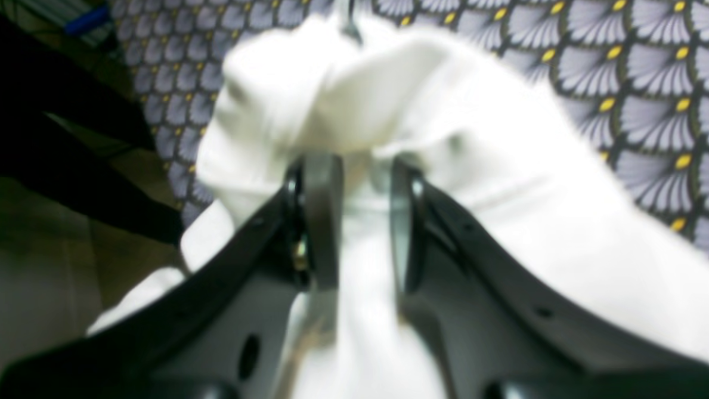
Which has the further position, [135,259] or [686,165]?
[135,259]

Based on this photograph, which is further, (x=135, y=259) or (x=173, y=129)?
(x=135, y=259)

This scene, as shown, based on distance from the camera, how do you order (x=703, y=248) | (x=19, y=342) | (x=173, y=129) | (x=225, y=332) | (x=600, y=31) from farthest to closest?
(x=19, y=342)
(x=173, y=129)
(x=600, y=31)
(x=703, y=248)
(x=225, y=332)

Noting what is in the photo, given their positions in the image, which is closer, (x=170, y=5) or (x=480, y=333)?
(x=480, y=333)

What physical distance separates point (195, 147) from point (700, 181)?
0.937ft

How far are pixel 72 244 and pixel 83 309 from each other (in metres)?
0.303

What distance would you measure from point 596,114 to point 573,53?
0.115 feet

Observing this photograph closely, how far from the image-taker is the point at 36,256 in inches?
51.67

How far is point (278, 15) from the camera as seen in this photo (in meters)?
0.251

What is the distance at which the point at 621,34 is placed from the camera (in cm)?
15.1

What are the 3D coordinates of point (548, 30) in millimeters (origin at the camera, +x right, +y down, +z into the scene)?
(101, -88, 166)

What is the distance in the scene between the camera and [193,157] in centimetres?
24.4

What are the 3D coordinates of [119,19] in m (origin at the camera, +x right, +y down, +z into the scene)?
(-0.240, -0.184, 0.340)

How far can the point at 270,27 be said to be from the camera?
250 millimetres

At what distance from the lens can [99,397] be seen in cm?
4.1

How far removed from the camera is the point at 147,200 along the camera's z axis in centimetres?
107.6

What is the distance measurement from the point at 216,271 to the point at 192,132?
216mm

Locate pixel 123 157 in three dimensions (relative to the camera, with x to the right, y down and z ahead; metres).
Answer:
(-1.052, -0.190, 1.516)

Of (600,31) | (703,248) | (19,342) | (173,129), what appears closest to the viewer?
(703,248)

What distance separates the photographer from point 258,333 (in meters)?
0.075

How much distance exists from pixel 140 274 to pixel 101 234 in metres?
0.334

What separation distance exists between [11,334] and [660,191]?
1676 mm

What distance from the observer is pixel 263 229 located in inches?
3.27
